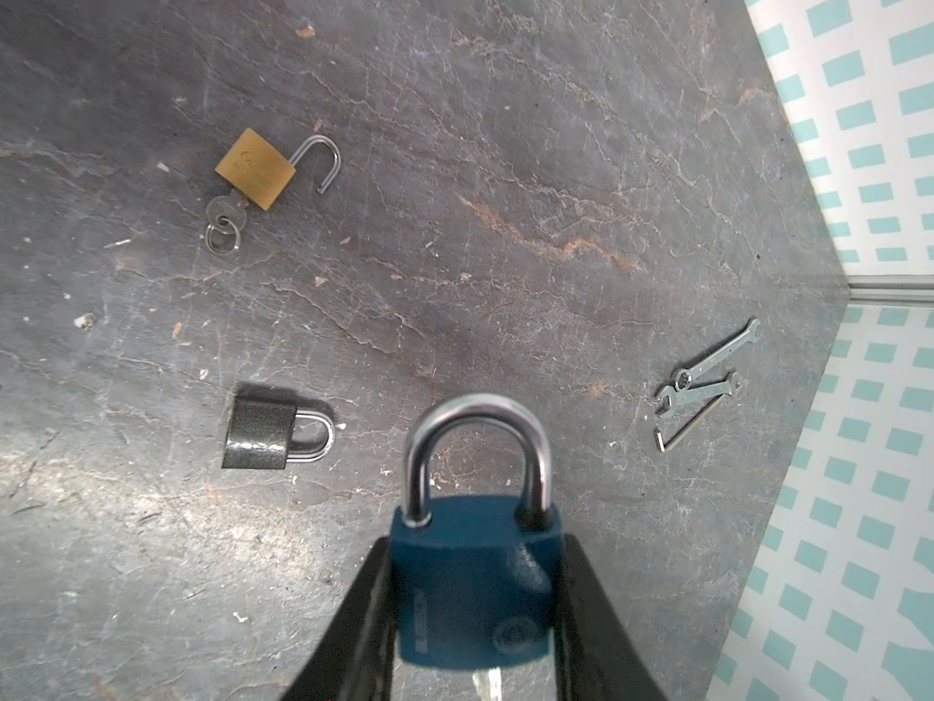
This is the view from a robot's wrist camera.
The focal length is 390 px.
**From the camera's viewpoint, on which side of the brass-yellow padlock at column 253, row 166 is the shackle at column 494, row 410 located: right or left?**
Right

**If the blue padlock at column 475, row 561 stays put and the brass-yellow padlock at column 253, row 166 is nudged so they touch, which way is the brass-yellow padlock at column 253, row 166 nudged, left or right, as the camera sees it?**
Right

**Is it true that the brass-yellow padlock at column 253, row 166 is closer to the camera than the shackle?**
No

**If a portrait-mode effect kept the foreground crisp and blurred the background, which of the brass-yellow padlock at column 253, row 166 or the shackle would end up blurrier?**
The brass-yellow padlock

